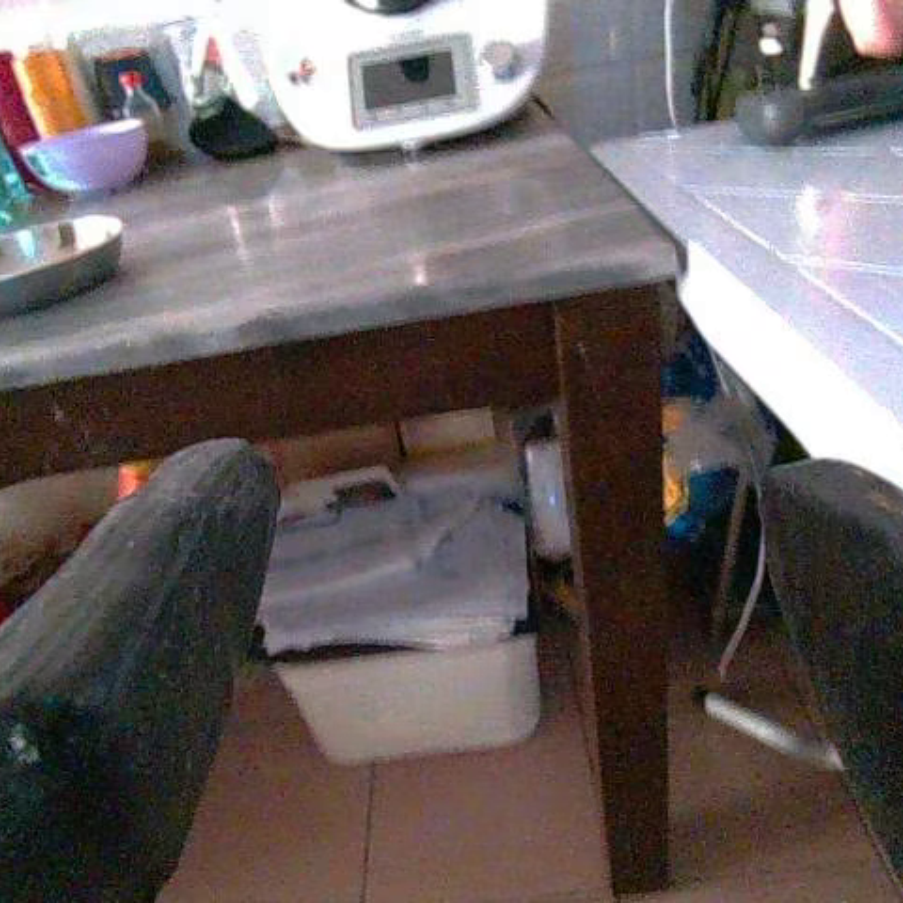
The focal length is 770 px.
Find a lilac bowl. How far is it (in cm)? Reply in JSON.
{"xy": [96, 158], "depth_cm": 86.5}
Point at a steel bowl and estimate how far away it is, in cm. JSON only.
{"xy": [83, 253], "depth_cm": 51.2}
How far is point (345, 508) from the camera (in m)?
1.02
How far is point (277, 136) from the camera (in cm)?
97.0
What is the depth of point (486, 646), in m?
0.91
